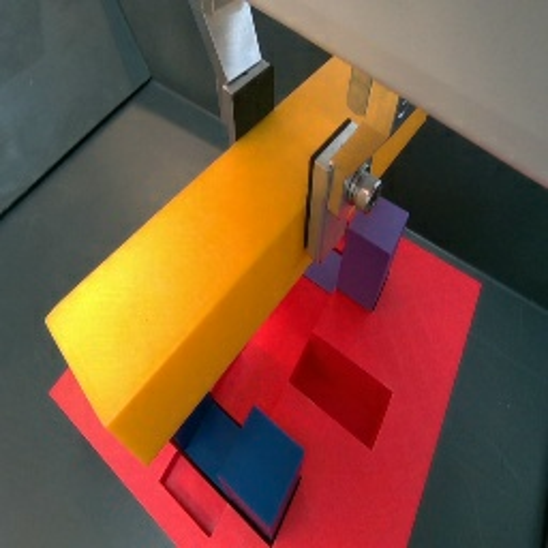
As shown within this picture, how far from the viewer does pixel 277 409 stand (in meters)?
0.221

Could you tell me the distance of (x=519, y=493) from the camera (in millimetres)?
245

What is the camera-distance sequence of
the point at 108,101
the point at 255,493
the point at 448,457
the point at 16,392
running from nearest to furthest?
the point at 255,493, the point at 448,457, the point at 16,392, the point at 108,101

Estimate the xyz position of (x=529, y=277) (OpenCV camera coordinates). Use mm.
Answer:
(237, 2, 299)

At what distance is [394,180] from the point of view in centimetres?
33.0

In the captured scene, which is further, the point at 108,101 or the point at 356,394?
the point at 108,101

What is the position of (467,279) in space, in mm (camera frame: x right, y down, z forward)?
(155, 3, 257)

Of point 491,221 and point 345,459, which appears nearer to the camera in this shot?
point 345,459

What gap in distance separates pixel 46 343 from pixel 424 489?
0.336m

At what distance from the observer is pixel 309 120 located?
0.462 ft

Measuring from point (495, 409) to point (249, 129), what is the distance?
0.879 ft

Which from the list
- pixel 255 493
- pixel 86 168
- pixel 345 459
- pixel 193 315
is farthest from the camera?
pixel 86 168

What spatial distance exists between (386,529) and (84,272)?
0.315 meters

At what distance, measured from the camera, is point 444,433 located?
264mm

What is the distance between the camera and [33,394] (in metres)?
0.285

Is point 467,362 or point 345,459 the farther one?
point 467,362

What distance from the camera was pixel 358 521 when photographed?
0.628 feet

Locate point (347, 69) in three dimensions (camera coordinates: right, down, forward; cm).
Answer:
(3.8, -7.2, 15.7)

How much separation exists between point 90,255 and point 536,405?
1.387 ft

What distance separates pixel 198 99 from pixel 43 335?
0.276 meters

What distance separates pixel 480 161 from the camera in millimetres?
274

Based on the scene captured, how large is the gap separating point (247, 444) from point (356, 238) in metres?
0.117

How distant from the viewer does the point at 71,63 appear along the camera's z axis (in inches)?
16.37
